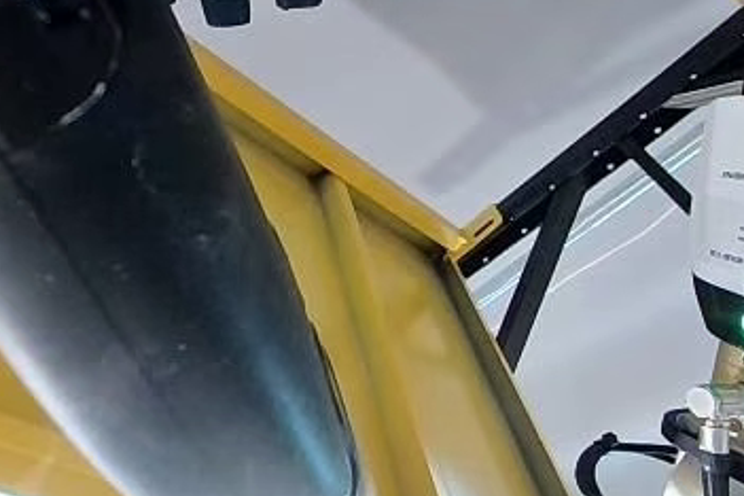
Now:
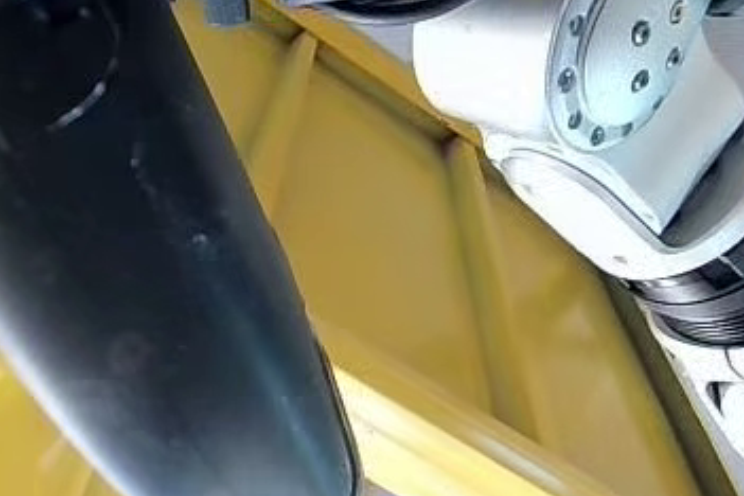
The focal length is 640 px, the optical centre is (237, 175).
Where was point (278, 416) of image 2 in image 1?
on the gripper
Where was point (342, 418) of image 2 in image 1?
on the gripper
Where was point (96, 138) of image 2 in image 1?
on the gripper
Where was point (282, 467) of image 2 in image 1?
on the gripper
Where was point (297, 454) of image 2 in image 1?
on the gripper
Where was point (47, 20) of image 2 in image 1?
on the gripper
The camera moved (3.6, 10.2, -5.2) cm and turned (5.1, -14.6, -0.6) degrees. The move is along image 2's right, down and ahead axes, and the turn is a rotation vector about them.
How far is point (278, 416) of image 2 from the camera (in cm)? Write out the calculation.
In image 1: it moves with the camera, so can't triangulate
Depth by eye ≈ 6.9 cm
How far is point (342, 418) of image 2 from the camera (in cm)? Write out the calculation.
In image 1: it moves with the camera, so can't triangulate
Depth by eye ≈ 8.0 cm
